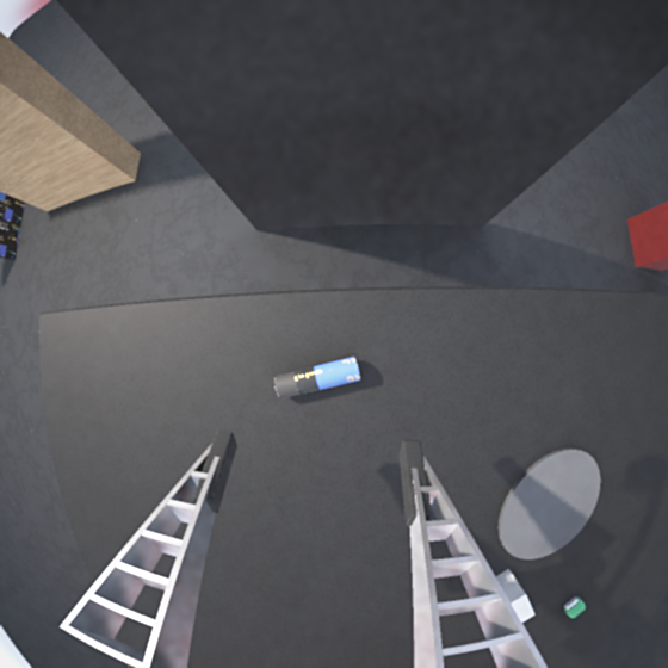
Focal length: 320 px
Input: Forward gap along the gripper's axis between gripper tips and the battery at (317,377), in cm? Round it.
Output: 6
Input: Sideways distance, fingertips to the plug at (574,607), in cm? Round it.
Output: right 25
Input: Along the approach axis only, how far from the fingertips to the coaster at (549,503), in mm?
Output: 6
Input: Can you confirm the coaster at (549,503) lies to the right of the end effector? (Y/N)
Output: Y
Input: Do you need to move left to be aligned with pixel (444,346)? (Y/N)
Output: N
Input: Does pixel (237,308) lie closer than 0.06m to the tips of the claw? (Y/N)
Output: N
